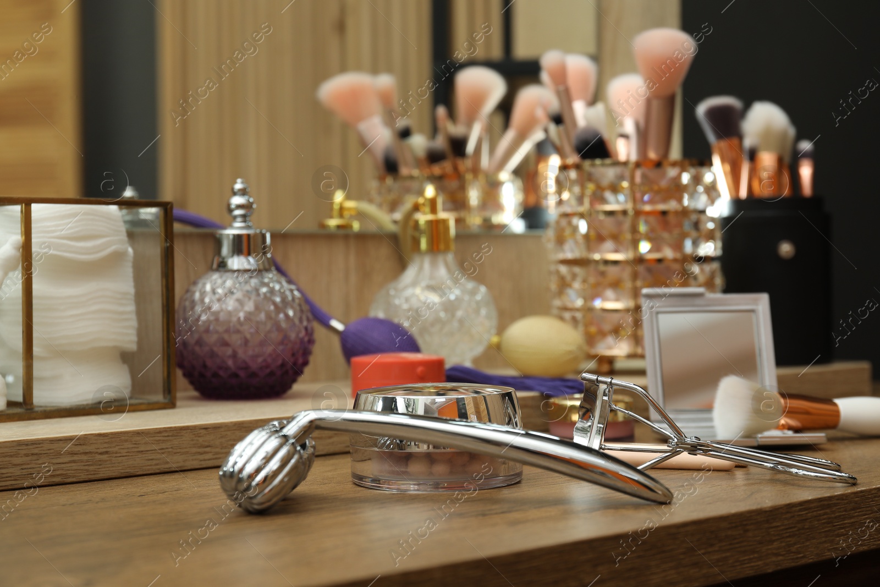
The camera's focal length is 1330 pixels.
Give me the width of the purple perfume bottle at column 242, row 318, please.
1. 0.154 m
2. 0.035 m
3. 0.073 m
3
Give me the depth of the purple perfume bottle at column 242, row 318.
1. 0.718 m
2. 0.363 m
1
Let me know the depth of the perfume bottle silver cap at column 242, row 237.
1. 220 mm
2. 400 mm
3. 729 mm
3
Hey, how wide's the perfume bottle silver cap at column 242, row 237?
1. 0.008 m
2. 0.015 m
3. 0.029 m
3
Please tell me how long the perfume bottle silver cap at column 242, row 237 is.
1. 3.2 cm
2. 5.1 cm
2
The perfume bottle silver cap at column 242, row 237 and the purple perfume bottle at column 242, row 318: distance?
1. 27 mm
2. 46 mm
2
